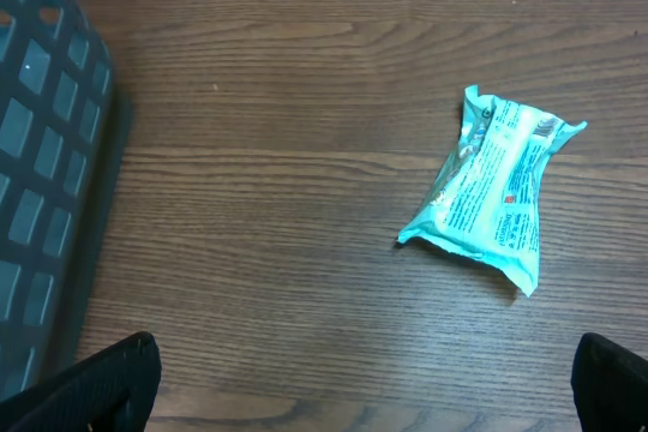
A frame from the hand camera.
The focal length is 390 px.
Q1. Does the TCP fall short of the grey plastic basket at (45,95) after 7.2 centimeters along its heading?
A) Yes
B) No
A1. A

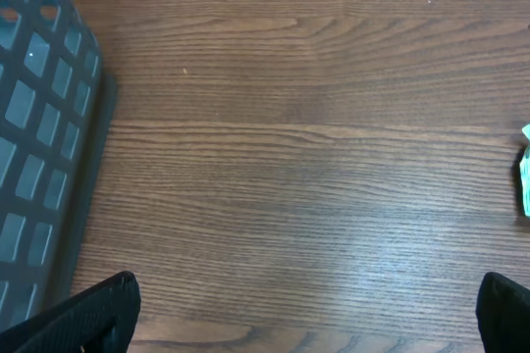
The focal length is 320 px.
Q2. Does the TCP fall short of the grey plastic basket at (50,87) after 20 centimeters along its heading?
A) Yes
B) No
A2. B

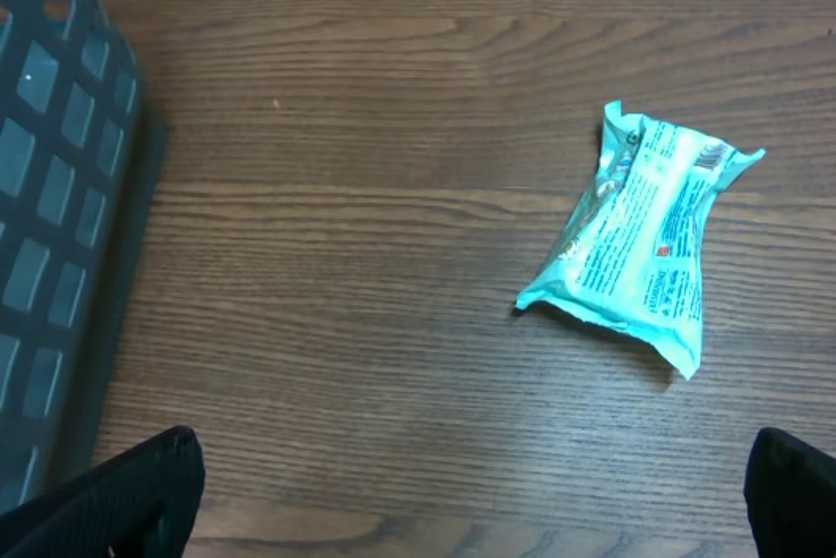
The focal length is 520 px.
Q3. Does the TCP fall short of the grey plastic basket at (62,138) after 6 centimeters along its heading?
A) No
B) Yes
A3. B

